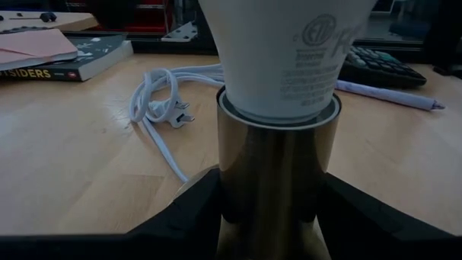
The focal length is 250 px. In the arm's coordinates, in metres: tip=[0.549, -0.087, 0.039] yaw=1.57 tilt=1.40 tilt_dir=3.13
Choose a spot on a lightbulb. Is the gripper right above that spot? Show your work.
Lightbulb: pixel (285, 37)
Going straight down, the gripper lands at: (262, 231)
Gap right in the picture ≈ -0.004 m
Gap up in the picture ≈ -0.029 m, ignoring height (the point only appears above the landing spot because of the viewpoint)
Picture right, in the arm's axes = (cos(yaw), sin(yaw)) = (cos(1.57), sin(1.57)) = (0.001, 1.000)
Picture up, in the arm's axes = (-sin(yaw), cos(yaw)) = (-1.000, 0.001)
Move = gap right × picture right + gap up × picture up = -0.004 × (0.001, 1.000) + (-0.029) × (-1.000, 0.001) = (0.029, -0.004) m
Goal = tip + move = (0.549, -0.087) + (0.029, -0.004) = (0.578, -0.091) m
Length of the move = √(0.029² + (-0.004)²) = 0.029 m
Lined up (within 0.02 m)? 0.029 ≥ 0.02, so no
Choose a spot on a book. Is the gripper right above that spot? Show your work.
Book: pixel (103, 50)
Going straight down, the gripper lands at: (262, 231)
Gap right in the picture ≈ -0.210 m
Gap up in the picture ≈ 0.272 m
Picture right, in the arm's axes = (cos(yaw), sin(yaw)) = (cos(1.57), sin(1.57)) = (0.001, 1.000)
Picture up, in the arm's axes = (-sin(yaw), cos(yaw)) = (-1.000, 0.001)
Move = gap right × picture right + gap up × picture up = -0.210 × (0.001, 1.000) + 0.272 × (-1.000, 0.001) = (-0.272, -0.210) m
Goal = tip + move = (0.549, -0.087) + (-0.272, -0.210) = (0.277, -0.297) m
Length of the move = √((-0.272)² + (-0.210)²) = 0.344 m
Lined up (within 0.02 m)? 0.344 ≥ 0.02, so no
